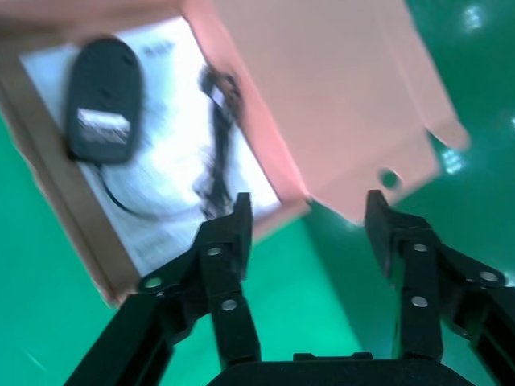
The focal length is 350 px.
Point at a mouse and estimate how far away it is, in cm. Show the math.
Location: (105, 96)
Edges: (98, 166), (111, 37)
Size in pixels = √((111 - 98)² + (166 - 37)²) = 130 px
Physical size ≈ 11.8 cm
Depth = focal length · physical size / size in pixels = 350 · 11.8 / 130 = 31.8 cm
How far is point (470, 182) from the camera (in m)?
0.525
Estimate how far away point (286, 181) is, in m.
0.348
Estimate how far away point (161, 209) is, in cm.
31.9
